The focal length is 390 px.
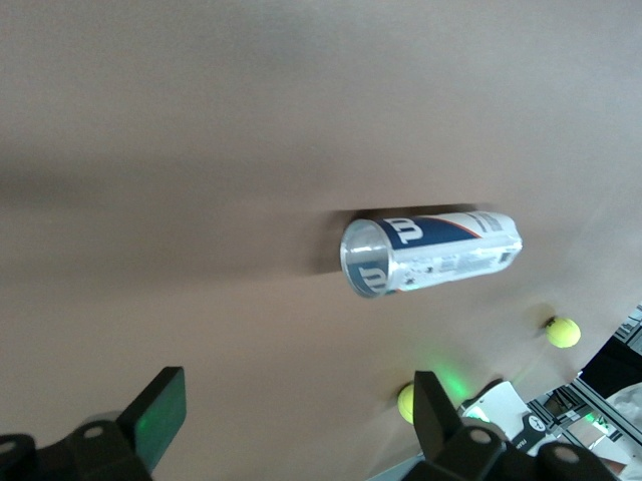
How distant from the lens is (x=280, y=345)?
1.448 feet

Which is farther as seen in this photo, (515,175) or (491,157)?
(515,175)

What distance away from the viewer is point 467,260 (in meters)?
0.400

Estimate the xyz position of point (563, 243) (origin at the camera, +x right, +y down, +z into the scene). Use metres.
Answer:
(0.423, -0.003, 0.683)

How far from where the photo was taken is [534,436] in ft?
2.789

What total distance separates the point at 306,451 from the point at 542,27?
0.651 metres

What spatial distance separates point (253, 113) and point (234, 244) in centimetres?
11.1

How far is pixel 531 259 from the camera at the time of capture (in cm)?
65.3

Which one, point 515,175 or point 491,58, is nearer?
point 491,58

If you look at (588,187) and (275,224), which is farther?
(588,187)

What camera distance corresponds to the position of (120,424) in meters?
0.115

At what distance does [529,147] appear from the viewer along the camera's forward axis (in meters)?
0.472

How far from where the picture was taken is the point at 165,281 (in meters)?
0.318

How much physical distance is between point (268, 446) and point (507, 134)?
20.46 inches

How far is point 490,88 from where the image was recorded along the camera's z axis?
1.249 feet

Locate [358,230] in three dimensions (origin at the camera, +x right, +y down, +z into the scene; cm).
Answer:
(3.3, -1.3, 37.6)

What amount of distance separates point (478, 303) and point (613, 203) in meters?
0.321
